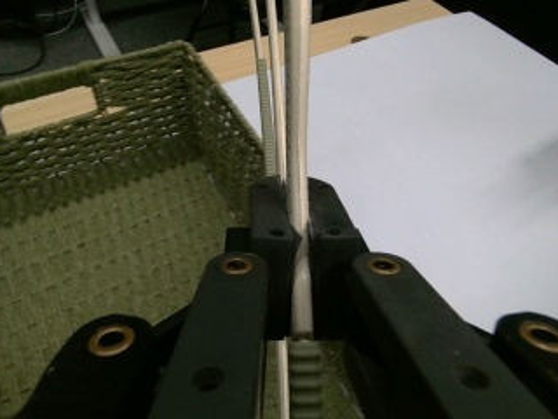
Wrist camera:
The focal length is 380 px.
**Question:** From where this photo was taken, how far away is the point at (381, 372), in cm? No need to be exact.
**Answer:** 7 centimeters.

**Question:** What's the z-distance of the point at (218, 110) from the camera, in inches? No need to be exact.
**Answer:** 13 inches.

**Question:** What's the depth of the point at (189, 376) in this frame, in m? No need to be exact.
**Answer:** 0.05 meters.

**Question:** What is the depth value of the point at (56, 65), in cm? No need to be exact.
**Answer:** 146 centimeters.

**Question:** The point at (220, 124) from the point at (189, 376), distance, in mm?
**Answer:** 302 millimeters.

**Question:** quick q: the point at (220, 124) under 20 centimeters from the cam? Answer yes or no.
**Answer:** No.

